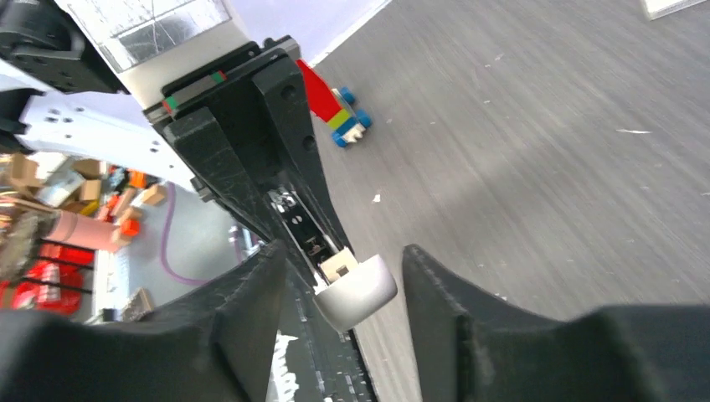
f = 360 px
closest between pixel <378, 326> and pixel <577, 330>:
pixel <577, 330>
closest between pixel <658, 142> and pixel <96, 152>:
pixel <658, 142>
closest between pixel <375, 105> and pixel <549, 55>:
pixel <549, 55>
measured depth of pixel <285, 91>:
17.2cm
